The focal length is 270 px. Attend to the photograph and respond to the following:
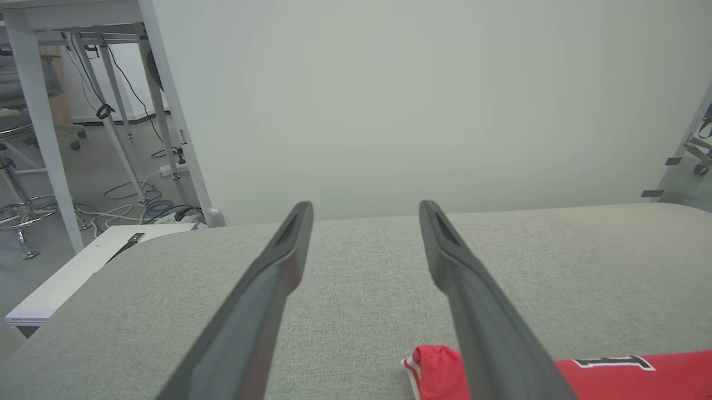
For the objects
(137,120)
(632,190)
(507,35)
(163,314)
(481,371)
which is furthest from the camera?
(137,120)

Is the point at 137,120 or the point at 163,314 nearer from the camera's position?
the point at 163,314

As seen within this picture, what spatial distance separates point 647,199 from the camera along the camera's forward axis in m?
0.70

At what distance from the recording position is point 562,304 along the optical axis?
0.29 meters

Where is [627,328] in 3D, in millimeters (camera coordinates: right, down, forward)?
(274, 139, 258)

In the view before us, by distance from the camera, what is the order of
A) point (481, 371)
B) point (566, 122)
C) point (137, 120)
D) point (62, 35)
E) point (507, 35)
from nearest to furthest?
point (481, 371) < point (507, 35) < point (566, 122) < point (62, 35) < point (137, 120)

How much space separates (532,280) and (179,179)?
1.68 metres

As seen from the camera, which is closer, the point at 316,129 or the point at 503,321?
the point at 503,321

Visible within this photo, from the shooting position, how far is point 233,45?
0.53 meters

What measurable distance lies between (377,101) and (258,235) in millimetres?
365

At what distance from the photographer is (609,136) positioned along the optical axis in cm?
61.4

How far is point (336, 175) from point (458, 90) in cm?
33.1

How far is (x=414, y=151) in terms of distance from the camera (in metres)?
0.64

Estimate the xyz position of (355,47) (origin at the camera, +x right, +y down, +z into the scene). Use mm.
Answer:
(0, -282, 529)

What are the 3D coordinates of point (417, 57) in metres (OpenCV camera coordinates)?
(0.124, -0.267, 0.538)

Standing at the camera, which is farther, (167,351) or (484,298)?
(167,351)

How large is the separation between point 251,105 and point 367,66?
262 millimetres

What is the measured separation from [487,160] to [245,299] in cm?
68.2

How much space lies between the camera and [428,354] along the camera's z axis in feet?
0.68

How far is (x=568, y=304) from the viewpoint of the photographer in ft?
0.94

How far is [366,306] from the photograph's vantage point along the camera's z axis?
293 mm

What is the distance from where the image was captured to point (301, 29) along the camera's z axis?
0.52m

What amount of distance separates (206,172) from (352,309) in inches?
21.89
